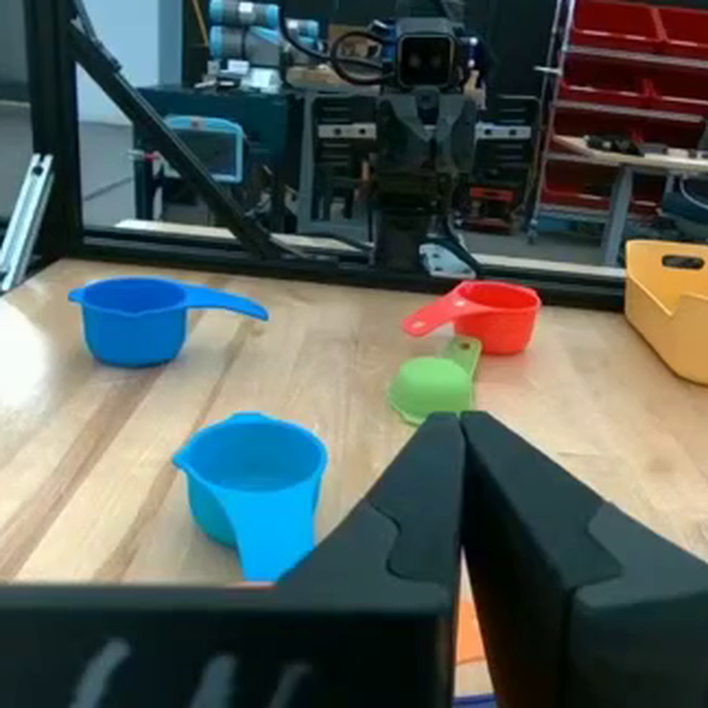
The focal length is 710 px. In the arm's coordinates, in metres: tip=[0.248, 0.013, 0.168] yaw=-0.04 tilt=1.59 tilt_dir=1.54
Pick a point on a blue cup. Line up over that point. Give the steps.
Blue cup: pixel (123, 335)
Going straight down, the gripper lands: below the image
Error right in the image ~ -0.186 m
Error up in the image ~ 0.373 m
Image right, in the arm's axes = (cos(yaw), sin(yaw)) = (cos(-0.04), sin(-0.04)) = (0.999, -0.040)
Image up, in the arm's axes = (-sin(yaw), cos(yaw)) = (0.040, 0.999)
Move = error right * image right + error up * image up = -0.186 * (0.999, -0.040) + 0.373 * (0.040, 0.999) = (-0.171, 0.380) m
Goal = tip + move = (0.248, 0.013) + (-0.171, 0.380) = (0.077, 0.393) m
Length of the move = sqrt((-0.171)**2 + 0.380**2) = 0.417 m
Lined up before moving (within 0.02 m)? 0.417 >= 0.02, so no
